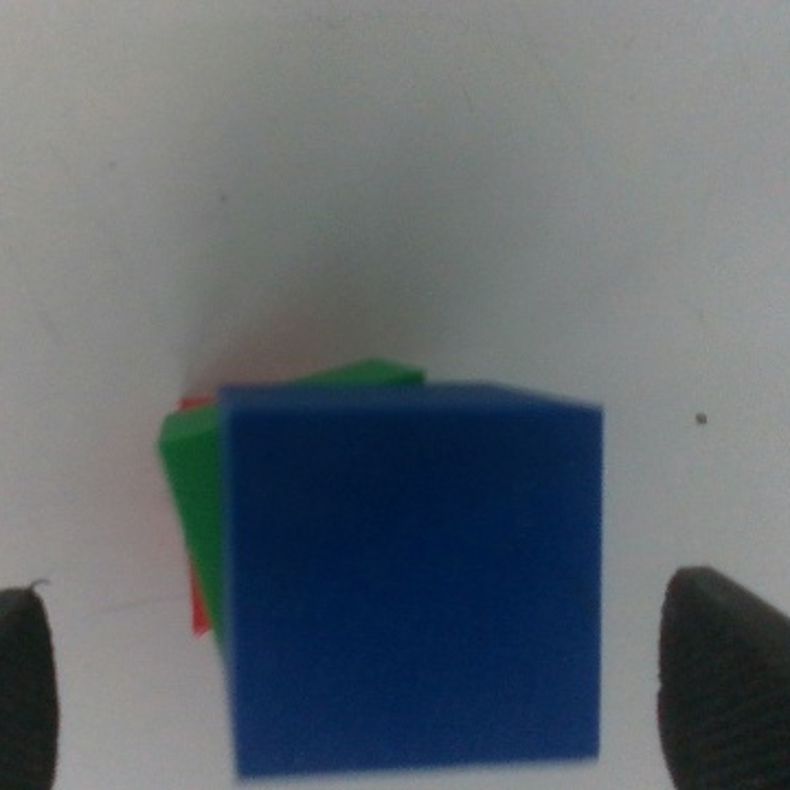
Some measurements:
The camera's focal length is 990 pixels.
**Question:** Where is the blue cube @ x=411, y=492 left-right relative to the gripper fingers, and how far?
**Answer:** 0.008 meters to the right

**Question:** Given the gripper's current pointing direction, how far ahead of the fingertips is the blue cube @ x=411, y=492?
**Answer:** 0.020 meters

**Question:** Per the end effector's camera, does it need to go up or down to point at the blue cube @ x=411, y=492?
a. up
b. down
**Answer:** a.

